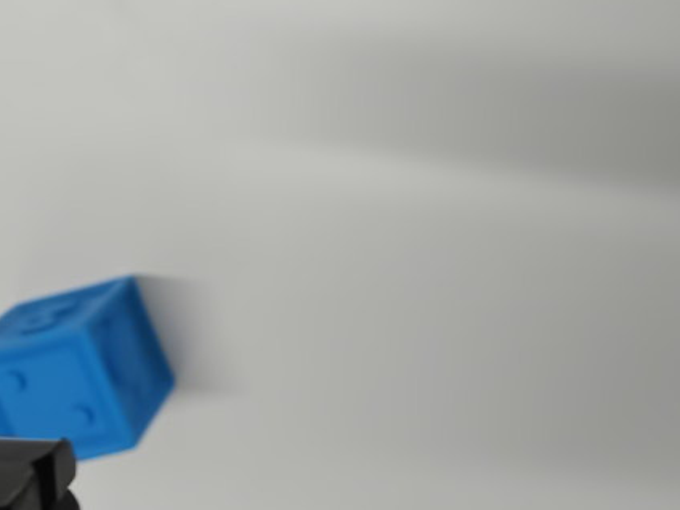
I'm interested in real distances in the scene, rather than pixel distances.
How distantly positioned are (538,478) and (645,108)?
17.0cm

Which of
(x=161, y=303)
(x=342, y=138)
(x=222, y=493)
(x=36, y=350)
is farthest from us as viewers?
(x=222, y=493)

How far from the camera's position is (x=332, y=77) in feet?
1.036

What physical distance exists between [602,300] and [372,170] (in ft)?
0.362

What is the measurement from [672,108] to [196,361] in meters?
0.223

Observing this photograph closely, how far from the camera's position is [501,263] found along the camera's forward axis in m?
0.332

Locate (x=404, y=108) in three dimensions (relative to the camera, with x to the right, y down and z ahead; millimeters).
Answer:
(25, -58, 317)

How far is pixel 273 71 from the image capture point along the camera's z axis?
1.042ft

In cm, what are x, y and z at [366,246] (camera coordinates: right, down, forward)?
(1.1, -0.4, 33.5)

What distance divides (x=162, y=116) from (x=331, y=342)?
11.5cm

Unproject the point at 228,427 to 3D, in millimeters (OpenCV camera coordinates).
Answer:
(-49, 77, 368)

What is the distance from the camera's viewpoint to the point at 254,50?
0.316 m

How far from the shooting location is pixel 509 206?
32.4cm

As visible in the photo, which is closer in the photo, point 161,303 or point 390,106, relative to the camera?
point 390,106

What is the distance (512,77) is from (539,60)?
12 mm

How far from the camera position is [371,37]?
1.016ft

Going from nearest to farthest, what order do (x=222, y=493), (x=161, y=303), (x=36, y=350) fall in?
(x=36, y=350) → (x=161, y=303) → (x=222, y=493)

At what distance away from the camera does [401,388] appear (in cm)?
35.4

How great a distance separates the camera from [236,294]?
34.8 centimetres

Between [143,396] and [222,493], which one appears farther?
[222,493]

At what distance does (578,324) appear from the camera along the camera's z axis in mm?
337

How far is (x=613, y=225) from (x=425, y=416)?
11.6 cm
